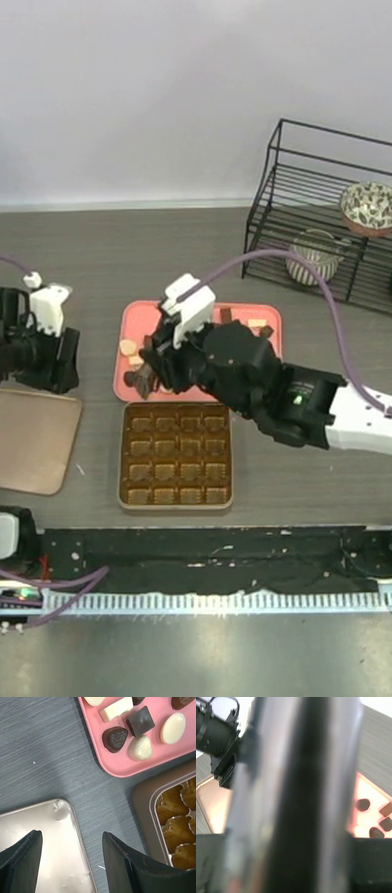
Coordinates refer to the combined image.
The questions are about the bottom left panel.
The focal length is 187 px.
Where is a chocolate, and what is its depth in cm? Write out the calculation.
Location: (141, 720)
Edges: (134, 712), (146, 731)
Size in pixels = sqrt((146 - 134)^2 + (731 - 712)^2) = 22 px
Actual size ≈ 2.7 cm
Distance = focal length * actual size / size in pixels = 187 * 2.7 / 22 = 23.0 cm
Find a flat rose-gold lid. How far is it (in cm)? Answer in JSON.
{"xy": [57, 860], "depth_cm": 27.2}
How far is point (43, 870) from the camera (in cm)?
27.3
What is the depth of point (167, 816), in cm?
24.2
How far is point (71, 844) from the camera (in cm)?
26.9
